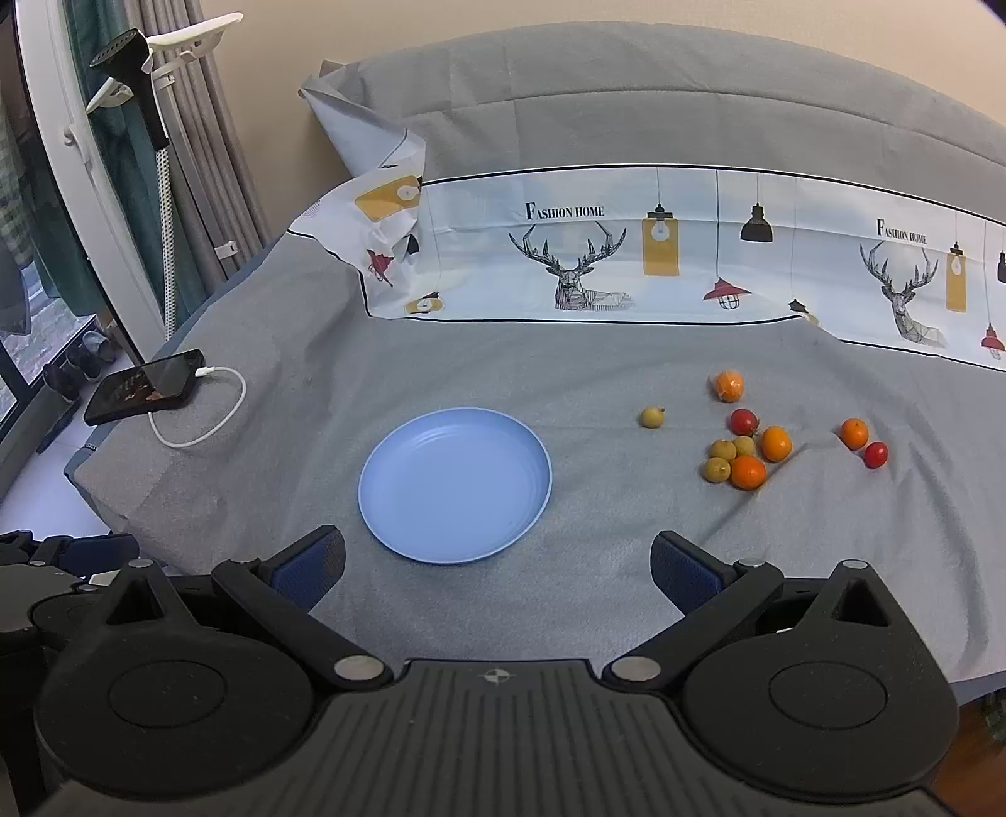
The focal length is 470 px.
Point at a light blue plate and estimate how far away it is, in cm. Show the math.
Position in the image: (456, 483)
Edges: (362, 513), (549, 458)
Span in pixels = √((549 − 362)² + (513 − 458)²) = 195 px
Physical span ≈ 19.8 cm
Distance = focal length × physical span ÷ span in pixels = 470 × 19.8 ÷ 195 = 47.7 cm
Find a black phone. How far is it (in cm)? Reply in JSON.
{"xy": [162, 384], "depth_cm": 39.8}
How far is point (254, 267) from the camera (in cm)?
58.8
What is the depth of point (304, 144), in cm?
87.3
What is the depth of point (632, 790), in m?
0.036
